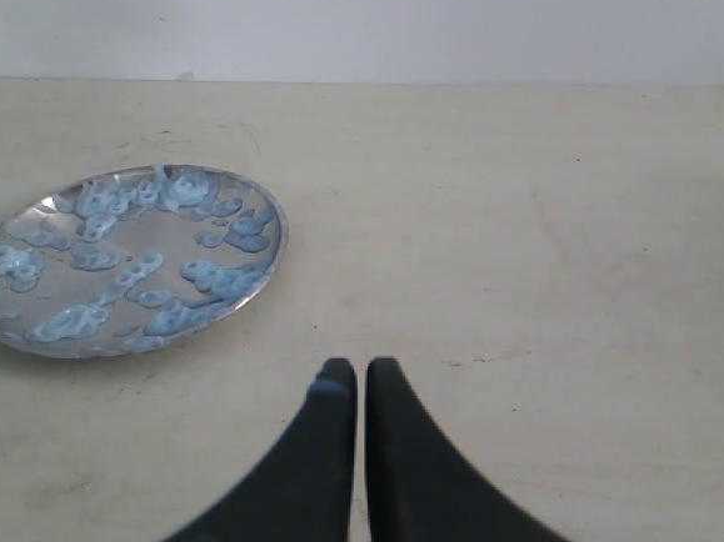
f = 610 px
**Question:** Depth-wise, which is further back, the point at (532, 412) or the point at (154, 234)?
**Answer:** Looks like the point at (154, 234).

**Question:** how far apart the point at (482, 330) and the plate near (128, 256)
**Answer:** My estimate is 9.5 in.

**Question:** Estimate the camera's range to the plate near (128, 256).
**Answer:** That's 16.7 in.

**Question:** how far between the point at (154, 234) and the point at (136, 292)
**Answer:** It's about 2.6 in.

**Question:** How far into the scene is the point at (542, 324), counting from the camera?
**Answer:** I'd say 14.3 in.

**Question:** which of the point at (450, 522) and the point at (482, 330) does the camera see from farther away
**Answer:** My answer is the point at (482, 330).

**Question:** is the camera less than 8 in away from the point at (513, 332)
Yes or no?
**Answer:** No.

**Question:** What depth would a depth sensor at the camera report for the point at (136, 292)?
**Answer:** Its depth is about 15.5 in.

